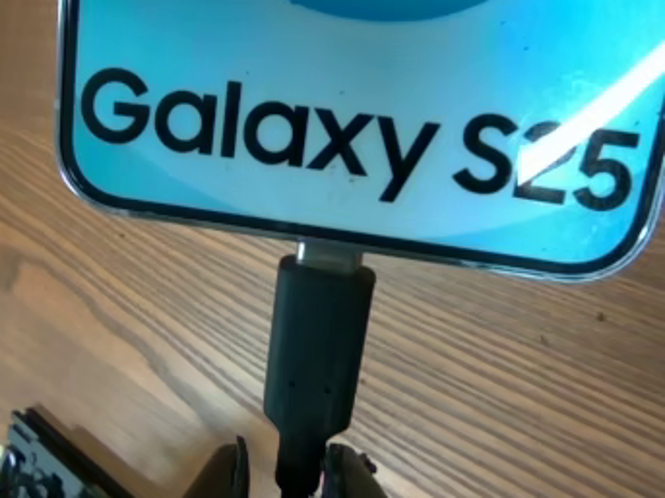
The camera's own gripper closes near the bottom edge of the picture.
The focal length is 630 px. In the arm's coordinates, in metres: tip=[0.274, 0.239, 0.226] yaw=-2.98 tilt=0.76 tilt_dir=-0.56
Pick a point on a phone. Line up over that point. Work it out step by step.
Phone: at (377, 72)
Where the gripper would land: (588, 340)
Offset right in the image ≈ 0.025 m (as if seen from straight overhead; perspective puts the point's pixel left of the landing spot)
Offset up in the image ≈ 0.052 m
Image right, in the arm's axes = (cos(yaw), sin(yaw)) = (cos(-2.98), sin(-2.98)) = (-0.987, -0.161)
Image up, in the arm's axes = (-sin(yaw), cos(yaw)) = (0.161, -0.987)
Move = offset right * image right + offset up * image up = 0.025 * (-0.987, -0.161) + 0.052 * (0.161, -0.987) = (-0.016, -0.055) m
Goal = tip + move = (0.274, 0.239) + (-0.016, -0.055) = (0.258, 0.184) m
Distance to move = sqrt((-0.016)^2 + (-0.055)^2) = 0.057 m
Lined up already (within 0.02 m)? 0.057 >= 0.02, so no
